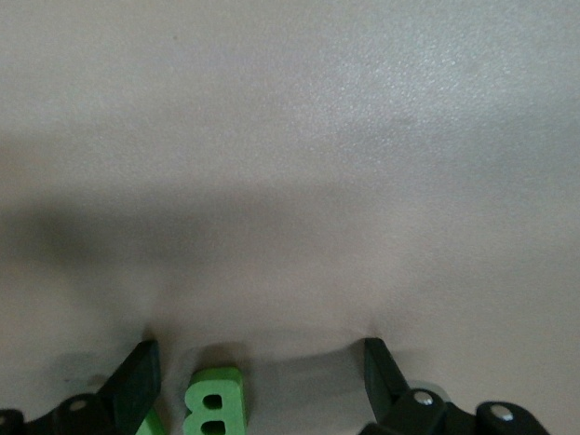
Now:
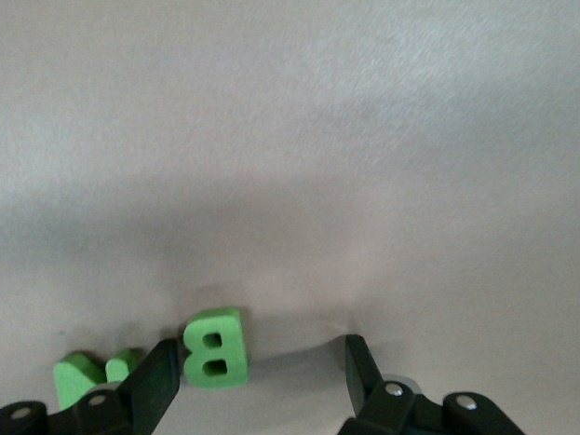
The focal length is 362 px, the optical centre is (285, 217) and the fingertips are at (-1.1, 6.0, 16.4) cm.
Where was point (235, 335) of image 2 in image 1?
[236, 397]
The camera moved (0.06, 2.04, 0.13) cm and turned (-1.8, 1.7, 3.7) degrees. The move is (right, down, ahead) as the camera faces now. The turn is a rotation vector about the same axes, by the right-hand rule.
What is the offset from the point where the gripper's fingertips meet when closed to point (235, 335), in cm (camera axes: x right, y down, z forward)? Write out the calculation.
Same point in image 1: (236, 397)
Lens distortion: small
Without the rotation = (236, 397) rotated by (1.8, -1.7, -3.7) degrees = (237, 387)
Shift in y = 387 - 335 = 52 px
Pixels from centre = 387 - 217 = 170 px
Depth = (focal length × move down - pixels from centre × move ahead) / shift = (362 × 2.04 - 170 × 0.13) / 52 = (738.48 - 22.1) / 52 = 716.38 / 52 = 13.8 cm
Right of the camera = (x - centre x) × depth / focal length = (235 - 285) × 13.8 / 362 = -1.9 cm
Down from the camera = (y - centre y) × depth / focal length = (335 - 217) × 13.8 / 362 = 4.5 cm
From the fingertips = (right, down, depth) - fingertips = (-1.9, 4.5, 13.8) - (-1.1, 6.0, 16.4) = (-0.8, -1.5, -2.6) cm
Between the fingers? maybe
